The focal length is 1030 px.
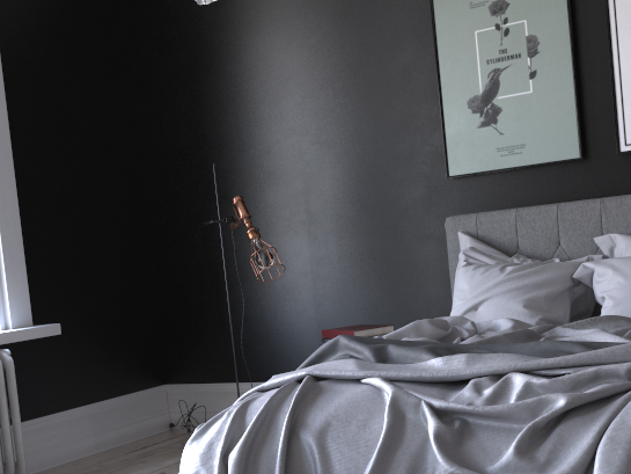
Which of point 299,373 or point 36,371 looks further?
point 36,371

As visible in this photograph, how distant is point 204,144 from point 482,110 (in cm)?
200

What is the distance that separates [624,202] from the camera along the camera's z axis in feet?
18.5

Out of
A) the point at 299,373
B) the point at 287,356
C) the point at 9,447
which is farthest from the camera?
the point at 287,356

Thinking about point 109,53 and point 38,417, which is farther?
point 109,53

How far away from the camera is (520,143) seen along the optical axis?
5994mm

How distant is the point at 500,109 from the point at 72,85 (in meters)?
2.81

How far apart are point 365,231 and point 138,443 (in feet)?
6.94

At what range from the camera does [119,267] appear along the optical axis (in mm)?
7086

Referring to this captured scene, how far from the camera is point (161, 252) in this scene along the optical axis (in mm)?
7350

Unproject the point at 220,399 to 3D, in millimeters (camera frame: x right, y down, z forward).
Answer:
(-665, 1137, 7125)

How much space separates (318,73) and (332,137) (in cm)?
41

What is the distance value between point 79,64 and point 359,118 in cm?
196

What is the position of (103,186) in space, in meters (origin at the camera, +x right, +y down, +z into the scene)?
(-1.46, -0.35, 7.03)

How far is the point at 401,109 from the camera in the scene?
21.0 feet

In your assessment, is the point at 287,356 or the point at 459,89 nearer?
the point at 459,89

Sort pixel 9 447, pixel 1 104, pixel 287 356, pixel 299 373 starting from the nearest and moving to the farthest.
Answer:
pixel 299 373 < pixel 9 447 < pixel 1 104 < pixel 287 356

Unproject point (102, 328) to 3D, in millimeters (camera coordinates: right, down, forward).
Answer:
(-1445, 617, 6857)

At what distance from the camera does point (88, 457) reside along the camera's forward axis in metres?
6.51

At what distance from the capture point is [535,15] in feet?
19.5

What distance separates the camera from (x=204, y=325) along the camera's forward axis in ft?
23.6

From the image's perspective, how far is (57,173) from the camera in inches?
262

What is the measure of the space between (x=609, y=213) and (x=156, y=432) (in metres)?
3.43
